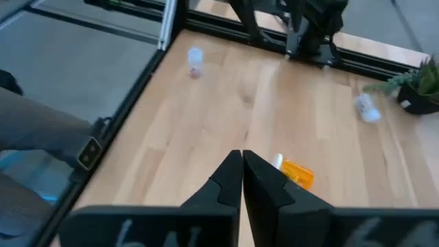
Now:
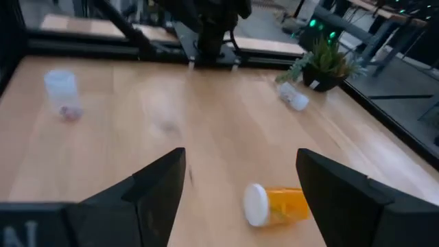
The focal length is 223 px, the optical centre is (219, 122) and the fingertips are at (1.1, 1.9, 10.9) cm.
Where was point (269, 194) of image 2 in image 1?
[284, 161]
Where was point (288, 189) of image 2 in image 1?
[302, 167]
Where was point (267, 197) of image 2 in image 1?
[282, 163]
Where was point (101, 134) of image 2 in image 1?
[207, 91]
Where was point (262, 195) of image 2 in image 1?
[279, 159]
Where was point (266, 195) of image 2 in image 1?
[281, 160]
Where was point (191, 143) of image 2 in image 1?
[257, 116]
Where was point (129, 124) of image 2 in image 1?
[224, 90]
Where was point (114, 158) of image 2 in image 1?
[208, 108]
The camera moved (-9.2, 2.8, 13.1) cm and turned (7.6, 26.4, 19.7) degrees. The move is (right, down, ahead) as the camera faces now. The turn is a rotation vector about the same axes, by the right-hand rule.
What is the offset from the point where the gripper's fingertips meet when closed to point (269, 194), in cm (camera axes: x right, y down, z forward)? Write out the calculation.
Match in image 1: (284, 161)
Lens distortion: small
Without the rotation = (284, 161) rotated by (-7.6, -26.4, -19.7) degrees = (196, 184)
Disparity in x = 196 - 269 = -73 px
Pixels from centre = 196 - 219 = -23 px
Depth = (focal length * move right - pixels from centre * move ahead) / disparity = (223 * (-9.2) - (-23) * 13.1) / (-73) = (-2051.6 - (-301.3)) / (-73) = -1750.3 / (-73) = 24.0 cm
Right of the camera = (x - centre x) * depth / focal length = (269 - 219) * 24.0 / 223 = 5.4 cm
Down from the camera = (y - centre y) * depth / focal length = (194 - 122) * 24.0 / 223 = 7.7 cm
From the fingertips = (right, down, depth) - fingertips = (5.4, 7.7, 24.0) - (1.1, 1.9, 10.9) = (4.3, 5.8, 13.1) cm
Is that point where the fingertips would close? no
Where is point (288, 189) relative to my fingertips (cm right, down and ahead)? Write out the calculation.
Match in image 1: (302, 167)
Lens distortion: small
Without the rotation = (302, 167) rotated by (-7.6, -26.4, -19.7) degrees = (213, 182)
Disparity in x = 213 - 288 = -75 px
Pixels from centre = 213 - 219 = -6 px
Depth = (focal length * move right - pixels from centre * move ahead) / disparity = (223 * (-9.2) - (-6) * 13.1) / (-75) = (-2051.6 - (-78.6)) / (-75) = -1973 / (-75) = 26.3 cm
Right of the camera = (x - centre x) * depth / focal length = (288 - 219) * 26.3 / 223 = 8.1 cm
Down from the camera = (y - centre y) * depth / focal length = (189 - 122) * 26.3 / 223 = 7.9 cm
From the fingertips = (right, down, depth) - fingertips = (8.1, 7.9, 26.3) - (1.1, 1.9, 10.9) = (7.0, 6.0, 15.4) cm
Is that point where the fingertips would close? no
